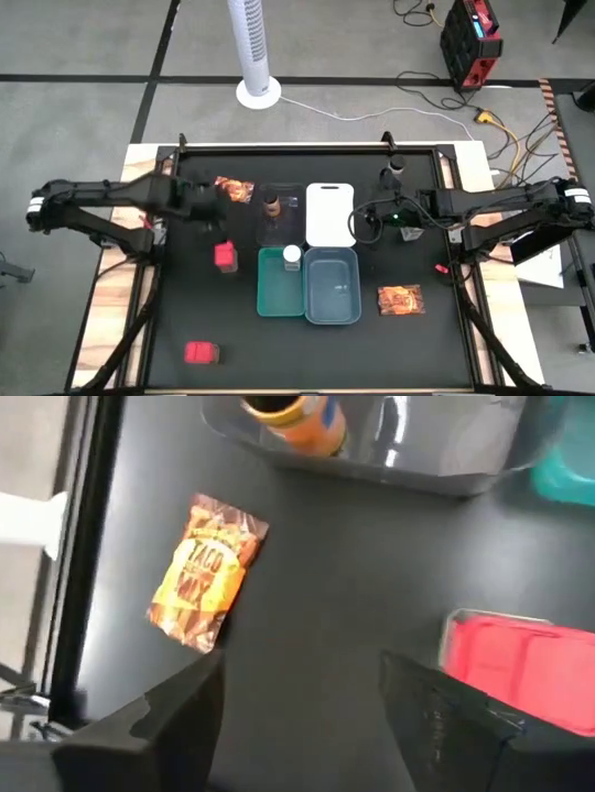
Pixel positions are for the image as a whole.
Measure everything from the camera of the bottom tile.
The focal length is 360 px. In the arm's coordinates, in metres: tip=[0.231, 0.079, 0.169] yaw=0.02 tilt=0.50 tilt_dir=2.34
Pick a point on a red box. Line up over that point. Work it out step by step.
Red box: pixel (531, 676)
Going straight down, the gripper lands at: (366, 627)
Gap right in the image ≈ 0.086 m
Gap up in the image ≈ -0.017 m
Image right, in the arm's axes = (cos(yaw), sin(yaw)) = (cos(0.02), sin(0.02)) = (1.000, 0.020)
Image up, in the arm's axes = (-sin(yaw), cos(yaw)) = (-0.020, 1.000)
Move = gap right * image right + gap up * image up = 0.086 * (1.000, 0.020) + (-0.017) * (-0.020, 1.000) = (0.086, -0.015) m
Goal = tip + move = (0.231, 0.079) + (0.086, -0.015) = (0.317, 0.064) m
Length of the move = sqrt(0.086^2 + (-0.015)^2) = 0.087 m
Already lined up (within 0.02 m)? 0.087 >= 0.02, so no
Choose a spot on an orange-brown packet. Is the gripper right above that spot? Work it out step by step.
Orange-brown packet: pixel (202, 570)
Going straight down, the gripper lands at: (366, 627)
Gap right in the image ≈ -0.132 m
Gap up in the image ≈ 0.048 m
Image right, in the arm's axes = (cos(yaw), sin(yaw)) = (cos(0.02), sin(0.02)) = (1.000, 0.020)
Image up, in the arm's axes = (-sin(yaw), cos(yaw)) = (-0.020, 1.000)
Move = gap right * image right + gap up * image up = -0.132 * (1.000, 0.020) + 0.048 * (-0.020, 1.000) = (-0.133, 0.045) m
Goal = tip + move = (0.231, 0.079) + (-0.133, 0.045) = (0.098, 0.124) m
Length of the move = sqrt((-0.133)^2 + 0.045^2) = 0.140 m
Lined up (within 0.02 m)? 0.140 >= 0.02, so no
